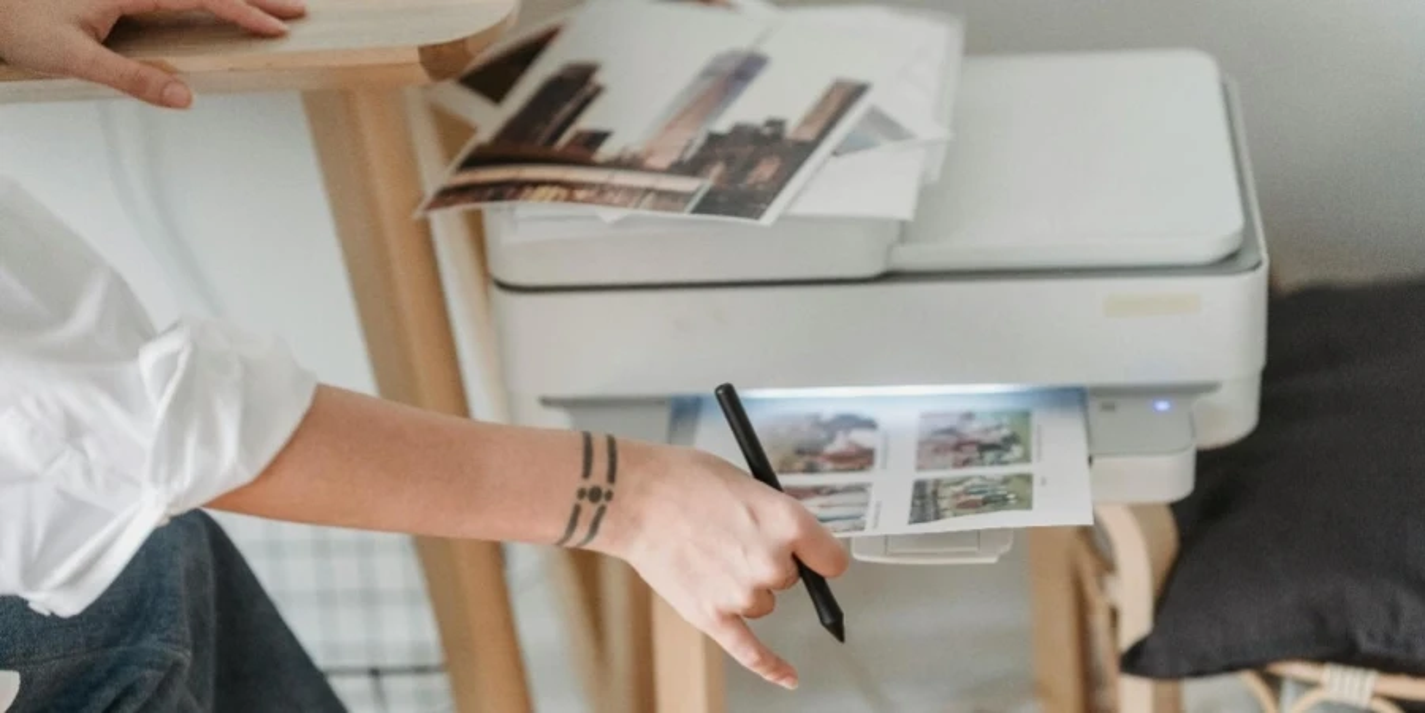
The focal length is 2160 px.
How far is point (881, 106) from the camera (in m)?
1.29
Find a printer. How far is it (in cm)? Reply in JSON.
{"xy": [947, 290], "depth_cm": 123.2}
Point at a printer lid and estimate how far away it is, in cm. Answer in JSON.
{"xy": [985, 195], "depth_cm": 127.9}
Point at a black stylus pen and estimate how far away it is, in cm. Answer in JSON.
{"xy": [771, 479], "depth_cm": 111.7}
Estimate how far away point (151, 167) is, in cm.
164.1
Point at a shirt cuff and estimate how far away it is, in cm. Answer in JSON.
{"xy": [220, 409], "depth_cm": 101.2}
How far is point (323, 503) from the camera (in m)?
1.05
